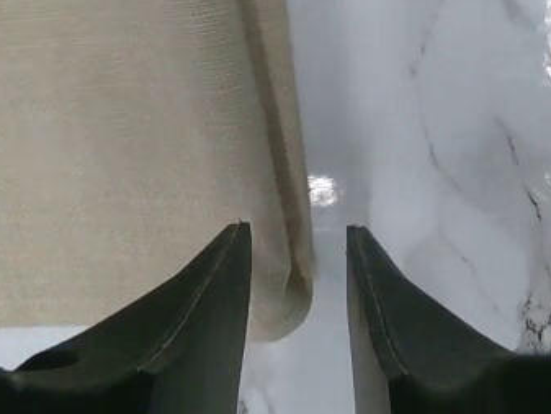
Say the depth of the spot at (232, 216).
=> Close to 7in.
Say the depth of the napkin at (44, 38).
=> Close to 7in.
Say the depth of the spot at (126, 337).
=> Close to 3in.
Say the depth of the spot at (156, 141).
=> Close to 7in.
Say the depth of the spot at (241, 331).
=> Close to 5in.
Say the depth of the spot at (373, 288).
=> Close to 4in.
